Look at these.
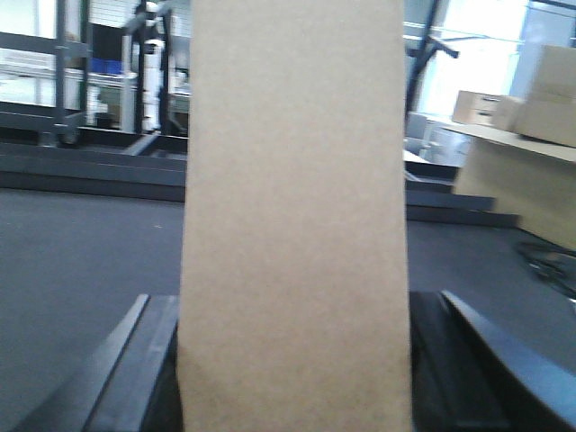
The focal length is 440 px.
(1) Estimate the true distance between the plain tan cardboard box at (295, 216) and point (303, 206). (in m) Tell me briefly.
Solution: It's about 0.003 meters.
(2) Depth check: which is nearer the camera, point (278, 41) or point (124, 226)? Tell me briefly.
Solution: Looks like point (278, 41).
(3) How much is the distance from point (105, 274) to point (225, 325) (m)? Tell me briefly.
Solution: About 0.650 meters, straight-line.
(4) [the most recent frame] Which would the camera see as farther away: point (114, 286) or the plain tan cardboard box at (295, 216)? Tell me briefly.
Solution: Point (114, 286) is more distant.
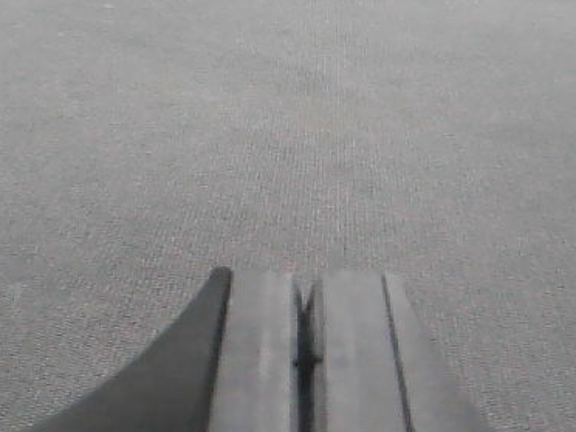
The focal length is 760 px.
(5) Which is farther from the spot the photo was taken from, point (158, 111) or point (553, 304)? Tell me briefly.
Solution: My answer is point (158, 111).
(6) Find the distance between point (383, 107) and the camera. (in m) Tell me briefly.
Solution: Around 0.506 meters.
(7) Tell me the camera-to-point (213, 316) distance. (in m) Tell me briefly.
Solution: Its depth is about 0.102 meters.
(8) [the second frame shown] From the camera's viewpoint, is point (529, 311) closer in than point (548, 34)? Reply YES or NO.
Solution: YES
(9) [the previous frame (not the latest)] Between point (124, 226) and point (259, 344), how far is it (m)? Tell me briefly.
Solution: About 0.819 meters.
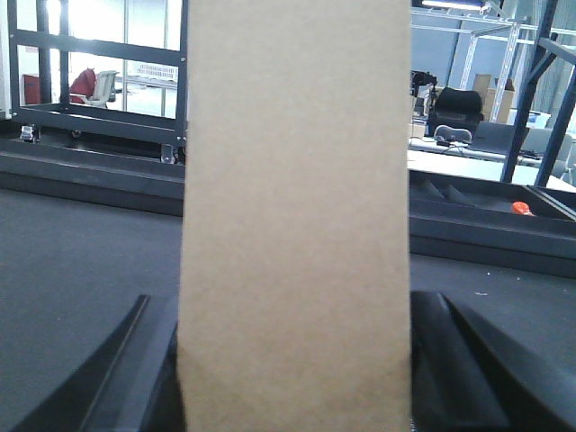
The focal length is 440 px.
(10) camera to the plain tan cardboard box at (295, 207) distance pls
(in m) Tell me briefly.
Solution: The depth is 0.097 meters.
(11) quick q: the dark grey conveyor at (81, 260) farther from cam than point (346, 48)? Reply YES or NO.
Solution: YES
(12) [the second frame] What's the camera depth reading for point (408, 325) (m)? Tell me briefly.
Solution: Maybe 0.104 meters.
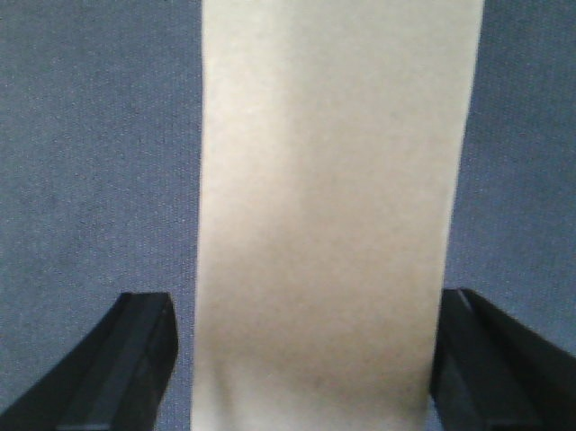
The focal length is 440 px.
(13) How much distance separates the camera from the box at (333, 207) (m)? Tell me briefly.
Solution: Looks like 0.101 meters.
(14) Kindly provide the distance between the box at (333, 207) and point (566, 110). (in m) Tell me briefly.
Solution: About 0.182 meters.
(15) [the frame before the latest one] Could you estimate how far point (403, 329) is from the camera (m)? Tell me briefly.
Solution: Its depth is about 0.094 meters.
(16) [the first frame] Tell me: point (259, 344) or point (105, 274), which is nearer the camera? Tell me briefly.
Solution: Point (259, 344), I think.
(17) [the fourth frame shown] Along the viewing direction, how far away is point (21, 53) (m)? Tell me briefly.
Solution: Its depth is about 0.245 meters.
